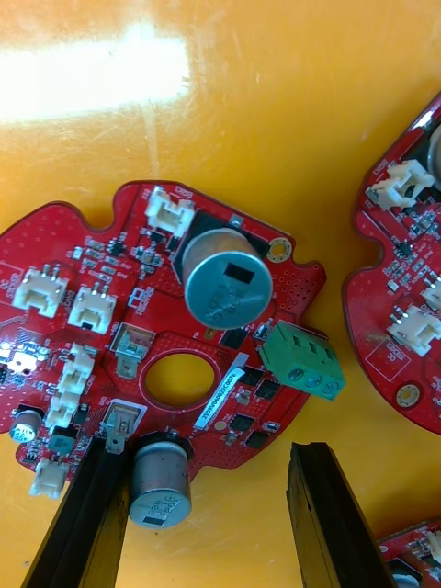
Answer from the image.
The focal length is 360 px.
Question: Do you think the surface at column 401, row 563 or the red circuit board at column 148, row 302 is closer to the camera? Answer in a sentence. Not visible? Then just say "n/a".
Answer: Of the red circuit board at column 148, row 302 and the surface at column 401, row 563, the one nearer the lens is the red circuit board at column 148, row 302.

Question: How far from the camera would you say the surface at column 327, row 457 is? A rough figure will do. Answer in a sentence.
Answer: Relative to the camera, the surface at column 327, row 457 sits at a depth of 91 mm.

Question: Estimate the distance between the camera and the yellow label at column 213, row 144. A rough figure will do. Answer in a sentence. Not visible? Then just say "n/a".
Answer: n/a

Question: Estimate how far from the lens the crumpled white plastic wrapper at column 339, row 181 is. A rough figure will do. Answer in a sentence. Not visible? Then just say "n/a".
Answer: n/a

